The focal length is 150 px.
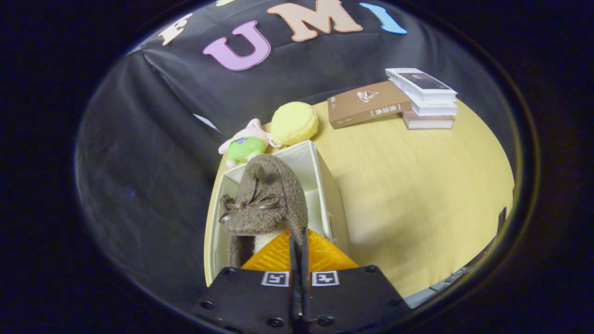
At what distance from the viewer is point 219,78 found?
0.551m

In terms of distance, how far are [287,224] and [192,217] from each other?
61.8cm

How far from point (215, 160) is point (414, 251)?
928mm

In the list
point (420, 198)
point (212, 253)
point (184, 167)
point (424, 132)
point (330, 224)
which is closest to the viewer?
point (330, 224)

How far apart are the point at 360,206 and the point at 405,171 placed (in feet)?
0.470

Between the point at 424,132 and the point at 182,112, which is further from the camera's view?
the point at 182,112

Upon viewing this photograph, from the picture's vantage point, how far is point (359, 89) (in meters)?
0.441

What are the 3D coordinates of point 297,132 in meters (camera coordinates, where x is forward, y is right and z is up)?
(0.413, -0.008, 0.128)

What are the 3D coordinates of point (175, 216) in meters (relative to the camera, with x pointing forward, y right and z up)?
(0.437, -0.508, -0.205)

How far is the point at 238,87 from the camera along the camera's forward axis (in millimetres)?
616

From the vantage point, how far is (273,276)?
0.065m

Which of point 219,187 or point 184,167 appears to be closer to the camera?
point 219,187

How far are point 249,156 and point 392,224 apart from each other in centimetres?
43.8

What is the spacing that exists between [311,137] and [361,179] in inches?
8.85

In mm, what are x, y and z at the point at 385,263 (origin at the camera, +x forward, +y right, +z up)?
(212, 168, -205)

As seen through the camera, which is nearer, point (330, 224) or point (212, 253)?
point (330, 224)

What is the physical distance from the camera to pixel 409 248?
20.6cm

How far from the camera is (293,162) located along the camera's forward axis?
257mm

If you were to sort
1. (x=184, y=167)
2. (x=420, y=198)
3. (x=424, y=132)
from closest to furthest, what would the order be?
(x=420, y=198) → (x=424, y=132) → (x=184, y=167)

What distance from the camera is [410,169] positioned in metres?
0.289

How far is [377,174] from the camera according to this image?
0.321 m

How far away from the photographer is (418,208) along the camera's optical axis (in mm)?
241

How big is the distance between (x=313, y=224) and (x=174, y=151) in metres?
0.681
